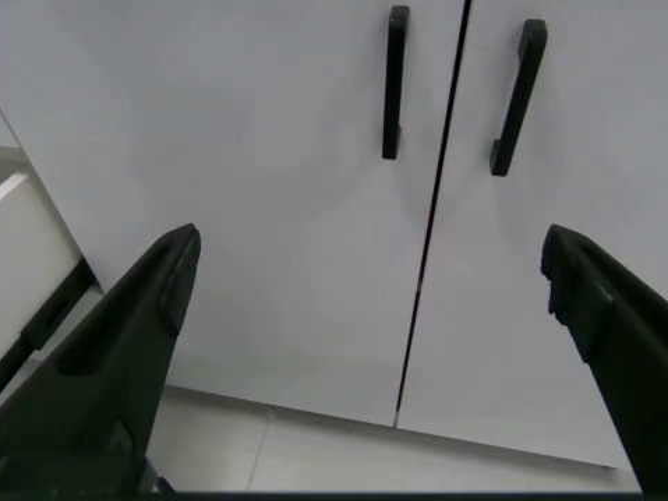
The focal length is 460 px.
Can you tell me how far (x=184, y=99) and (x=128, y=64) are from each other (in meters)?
0.047

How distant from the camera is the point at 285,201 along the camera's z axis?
411 millimetres

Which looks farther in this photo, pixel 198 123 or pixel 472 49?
pixel 198 123

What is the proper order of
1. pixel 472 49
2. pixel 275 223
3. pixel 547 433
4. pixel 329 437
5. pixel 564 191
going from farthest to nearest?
1. pixel 329 437
2. pixel 547 433
3. pixel 275 223
4. pixel 564 191
5. pixel 472 49

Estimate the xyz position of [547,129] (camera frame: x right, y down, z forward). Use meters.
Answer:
(0.151, -0.086, 0.315)

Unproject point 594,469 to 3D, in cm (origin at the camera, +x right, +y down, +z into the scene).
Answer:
(38.4, 32.3, 65.4)

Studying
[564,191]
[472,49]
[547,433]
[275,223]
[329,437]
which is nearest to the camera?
[472,49]

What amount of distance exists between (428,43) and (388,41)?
3.4cm

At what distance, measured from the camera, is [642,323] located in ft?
0.289

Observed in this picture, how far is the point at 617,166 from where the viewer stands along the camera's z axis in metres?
0.324

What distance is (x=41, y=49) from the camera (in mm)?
351

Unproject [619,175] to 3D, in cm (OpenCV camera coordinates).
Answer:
(21.1, -5.6, 32.8)

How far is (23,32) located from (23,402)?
0.382m

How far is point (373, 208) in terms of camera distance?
0.397 m

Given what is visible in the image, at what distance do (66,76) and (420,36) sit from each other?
28.0 centimetres

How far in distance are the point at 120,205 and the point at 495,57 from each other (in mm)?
369

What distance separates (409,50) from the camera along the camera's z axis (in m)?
0.298

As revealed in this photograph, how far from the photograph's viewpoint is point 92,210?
46.9 centimetres

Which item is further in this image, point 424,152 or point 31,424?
point 424,152

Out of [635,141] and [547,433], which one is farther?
[547,433]

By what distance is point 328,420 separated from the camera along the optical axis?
73.4cm

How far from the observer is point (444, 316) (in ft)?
1.559

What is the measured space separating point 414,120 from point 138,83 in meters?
0.217
